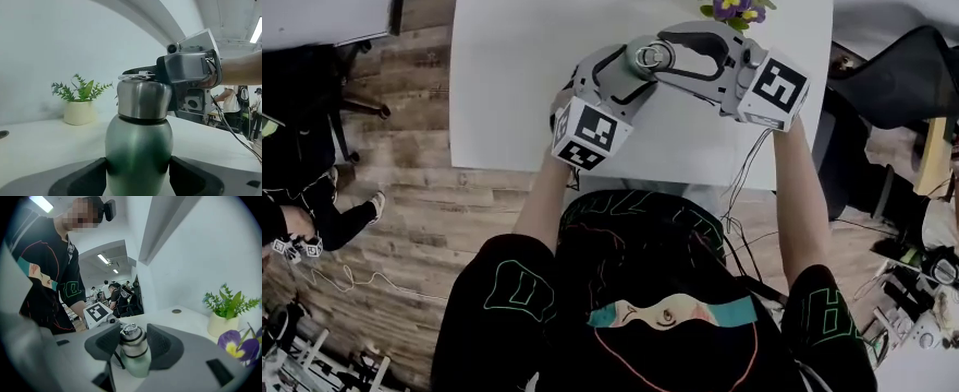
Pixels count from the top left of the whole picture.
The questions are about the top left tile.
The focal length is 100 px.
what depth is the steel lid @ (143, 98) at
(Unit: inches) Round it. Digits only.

3

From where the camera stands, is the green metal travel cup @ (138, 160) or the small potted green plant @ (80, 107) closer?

green metal travel cup

